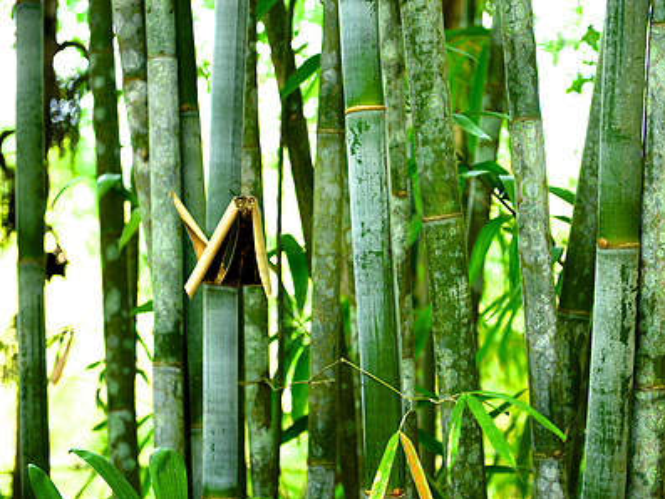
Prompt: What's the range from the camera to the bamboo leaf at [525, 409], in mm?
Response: The bamboo leaf at [525, 409] has a depth from the camera of 1821 millimetres.

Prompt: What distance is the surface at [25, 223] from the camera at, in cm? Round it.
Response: The surface at [25, 223] has a depth from the camera of 227 centimetres.

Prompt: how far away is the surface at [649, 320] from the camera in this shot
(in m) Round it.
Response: In camera coordinates, the surface at [649, 320] has a depth of 1.88 metres.

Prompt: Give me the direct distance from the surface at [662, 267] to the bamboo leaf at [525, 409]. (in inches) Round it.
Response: In the real scene, the surface at [662, 267] and the bamboo leaf at [525, 409] are separated by 12 inches, point to point.

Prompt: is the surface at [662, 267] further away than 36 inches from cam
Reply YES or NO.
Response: YES.

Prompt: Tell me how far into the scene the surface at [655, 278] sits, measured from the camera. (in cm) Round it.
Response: Relative to the camera, the surface at [655, 278] sits at a depth of 186 centimetres.

